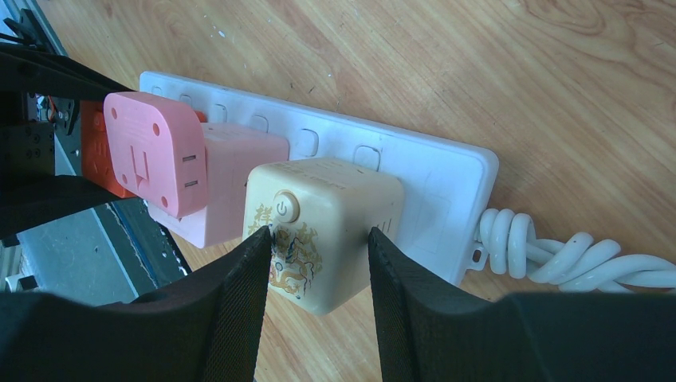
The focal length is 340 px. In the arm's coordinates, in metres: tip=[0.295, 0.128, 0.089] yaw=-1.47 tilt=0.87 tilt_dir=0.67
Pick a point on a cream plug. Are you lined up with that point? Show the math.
Cream plug: pixel (323, 231)
Where the gripper would land, going straight down: (321, 233)
Offset right in the picture ≈ 0.011 m
Offset up in the picture ≈ 0.007 m
Picture right, in the arm's axes = (cos(yaw), sin(yaw)) = (cos(-1.47), sin(-1.47)) = (0.101, -0.995)
Picture up, in the arm's axes = (-sin(yaw), cos(yaw)) = (0.995, 0.101)
Move = offset right * picture right + offset up * picture up = 0.011 * (0.101, -0.995) + 0.007 * (0.995, 0.101) = (0.008, -0.010) m
New position = tip + move = (0.295, 0.128) + (0.008, -0.010) = (0.303, 0.118) m
Distance to move = sqrt(0.008^2 + (-0.010)^2) = 0.013 m
Lined up (within 0.02 m)? 0.013 < 0.02, so yes
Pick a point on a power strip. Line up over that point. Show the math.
Power strip: pixel (431, 170)
Where the gripper would land, going straight down: (321, 233)
Offset right in the picture ≈ 0.034 m
Offset up in the picture ≈ 0.026 m
Picture right, in the arm's axes = (cos(yaw), sin(yaw)) = (cos(-1.47), sin(-1.47)) = (0.101, -0.995)
Picture up, in the arm's axes = (-sin(yaw), cos(yaw)) = (0.995, 0.101)
Move = offset right * picture right + offset up * picture up = 0.034 * (0.101, -0.995) + 0.026 * (0.995, 0.101) = (0.029, -0.031) m
New position = tip + move = (0.295, 0.128) + (0.029, -0.031) = (0.324, 0.097) m
Distance to move = sqrt(0.029^2 + (-0.031)^2) = 0.042 m
Lined up before moving (within 0.02 m)? 0.042 >= 0.02, so no
